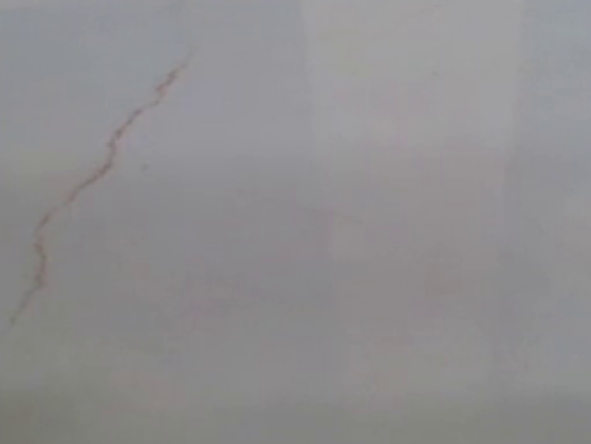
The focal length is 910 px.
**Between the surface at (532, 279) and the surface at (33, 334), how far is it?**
Roughly 113mm.

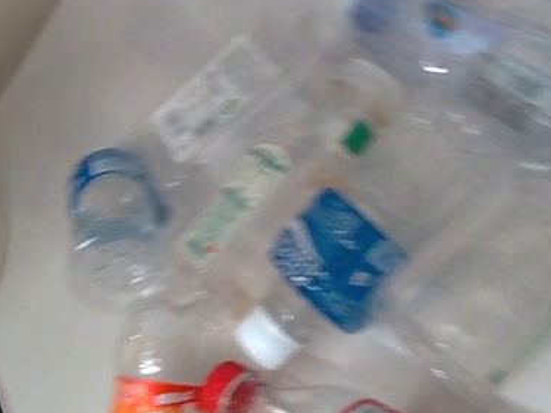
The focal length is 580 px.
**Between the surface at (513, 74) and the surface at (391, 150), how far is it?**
Roughly 70mm.

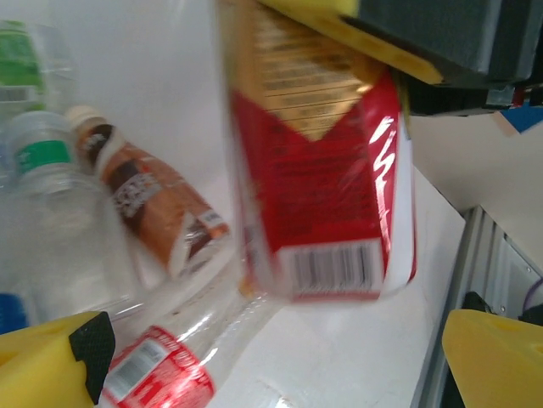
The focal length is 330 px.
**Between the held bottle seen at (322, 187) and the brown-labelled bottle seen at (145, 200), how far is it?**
Roughly 168mm.

